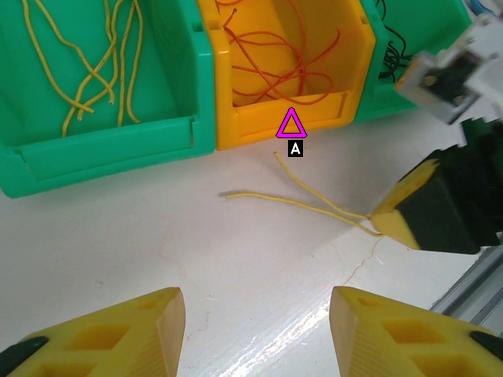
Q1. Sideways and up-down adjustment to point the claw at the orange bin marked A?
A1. Right 2.6 cm, up 1.8 cm.

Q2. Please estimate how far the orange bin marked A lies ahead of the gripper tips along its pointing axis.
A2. 15.5 cm.

